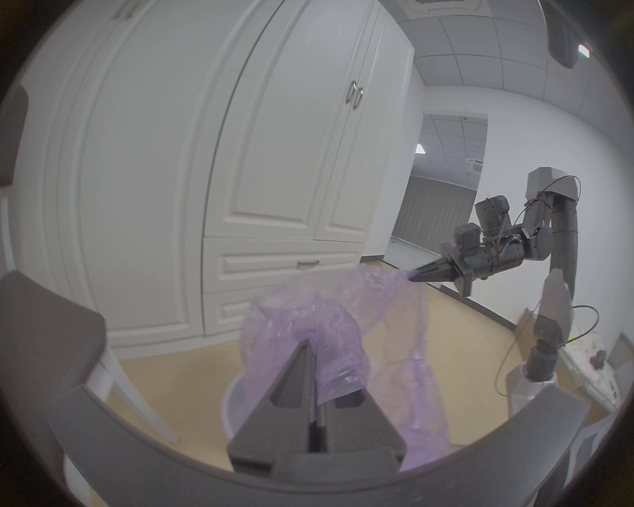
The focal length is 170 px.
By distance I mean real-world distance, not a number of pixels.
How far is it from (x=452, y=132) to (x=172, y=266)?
14.982ft

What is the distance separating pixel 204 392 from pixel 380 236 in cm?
236.4

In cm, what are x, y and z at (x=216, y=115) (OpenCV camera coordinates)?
(-23.8, -32.7, 29.8)

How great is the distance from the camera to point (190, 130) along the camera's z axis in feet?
0.916

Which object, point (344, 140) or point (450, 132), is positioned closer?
point (344, 140)

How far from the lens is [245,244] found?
0.495 meters

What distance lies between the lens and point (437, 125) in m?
2.549

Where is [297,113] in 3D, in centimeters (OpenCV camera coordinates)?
(-5.9, -42.0, 41.9)

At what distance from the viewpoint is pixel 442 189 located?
458.6 centimetres

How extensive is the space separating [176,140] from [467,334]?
1913 mm

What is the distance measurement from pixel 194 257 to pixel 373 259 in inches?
90.46

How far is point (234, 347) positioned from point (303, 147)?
0.772 m

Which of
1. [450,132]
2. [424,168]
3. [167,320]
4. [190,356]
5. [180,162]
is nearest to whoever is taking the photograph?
[180,162]

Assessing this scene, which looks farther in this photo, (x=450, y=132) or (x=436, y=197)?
(x=436, y=197)

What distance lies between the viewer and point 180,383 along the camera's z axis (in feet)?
1.215

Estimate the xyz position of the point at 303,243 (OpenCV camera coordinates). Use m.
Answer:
(-0.050, -0.041, 0.649)

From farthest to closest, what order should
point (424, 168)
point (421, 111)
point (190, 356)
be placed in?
point (424, 168), point (421, 111), point (190, 356)

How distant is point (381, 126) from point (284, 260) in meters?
0.755

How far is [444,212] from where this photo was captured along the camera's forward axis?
4.597 meters

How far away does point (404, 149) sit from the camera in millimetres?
1899

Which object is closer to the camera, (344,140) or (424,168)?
(344,140)

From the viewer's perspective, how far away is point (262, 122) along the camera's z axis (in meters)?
0.375

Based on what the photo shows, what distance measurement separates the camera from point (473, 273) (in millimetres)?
206
